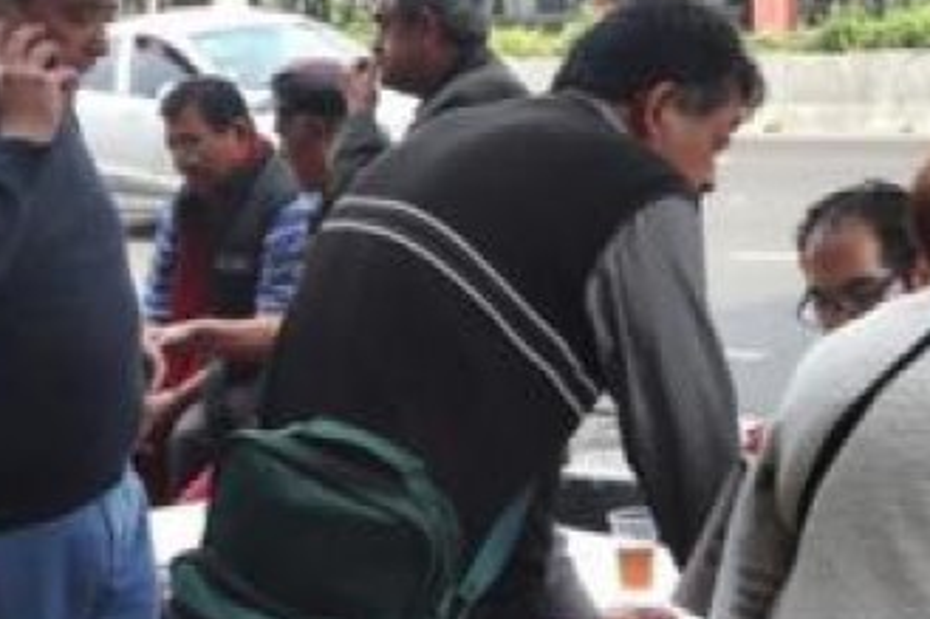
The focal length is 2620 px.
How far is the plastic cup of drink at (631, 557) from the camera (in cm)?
399.2
